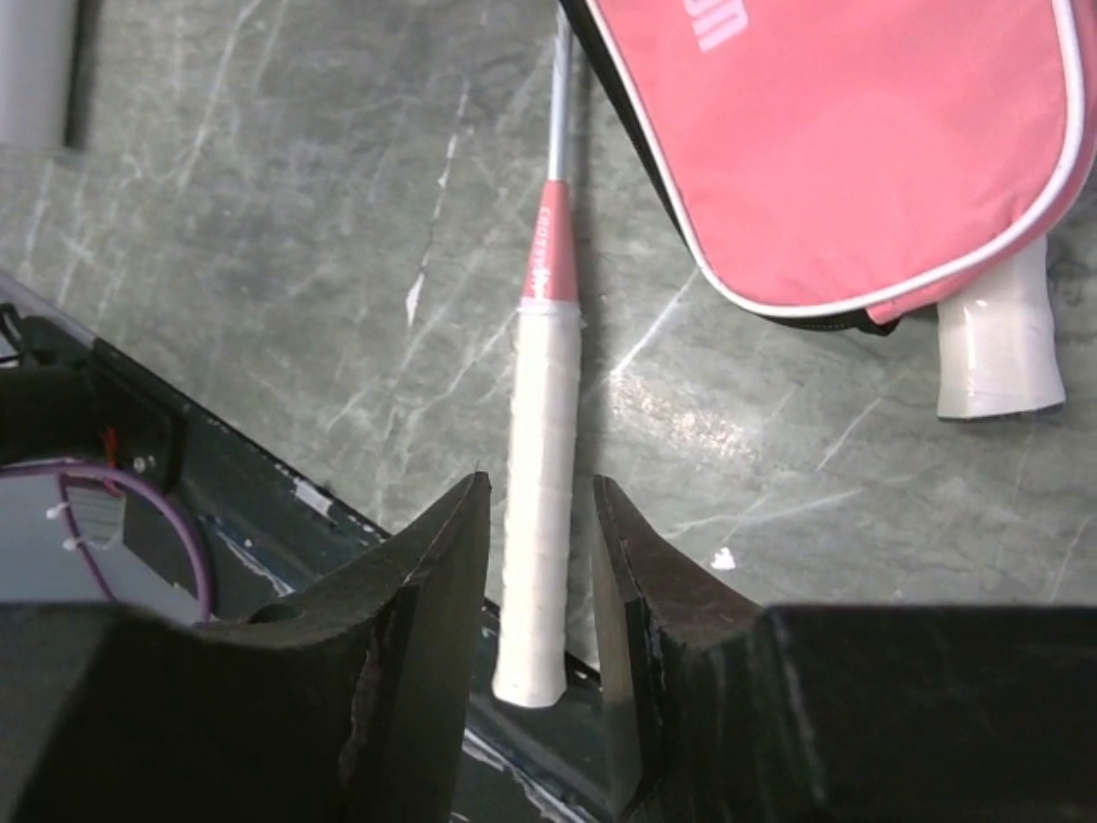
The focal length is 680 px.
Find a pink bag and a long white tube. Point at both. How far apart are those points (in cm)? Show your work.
Pink bag: at (847, 155), depth ≈ 17.7 cm
Long white tube: at (527, 681), depth ≈ 26.8 cm
Offset in the image plane ≈ 19.7 cm
Depth offset = 26.8 - 17.7 = 9.1 cm
Total distance = √(offset in the image plane² + depth offset²) = √(19.7² + 9.1²) = 21.7 cm
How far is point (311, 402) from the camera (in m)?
0.356
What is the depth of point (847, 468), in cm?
22.4
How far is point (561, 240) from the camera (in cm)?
25.1
